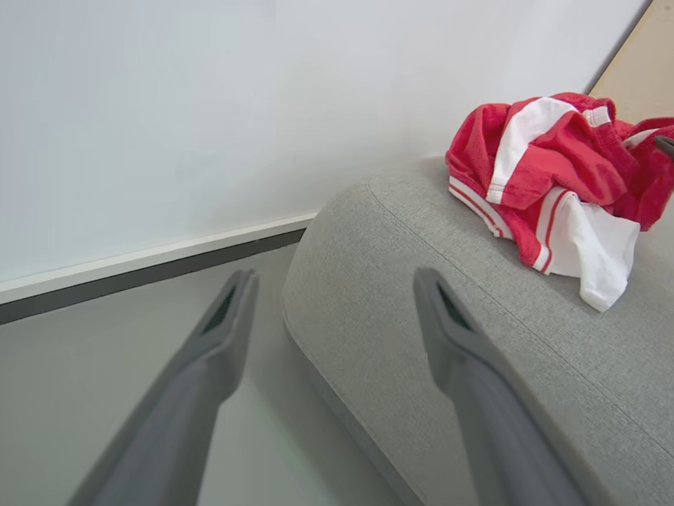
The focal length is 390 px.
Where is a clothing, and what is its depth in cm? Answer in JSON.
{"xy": [563, 175], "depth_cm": 35.6}
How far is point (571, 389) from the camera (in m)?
0.300
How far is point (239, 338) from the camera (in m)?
0.091
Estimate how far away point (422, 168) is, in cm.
45.8
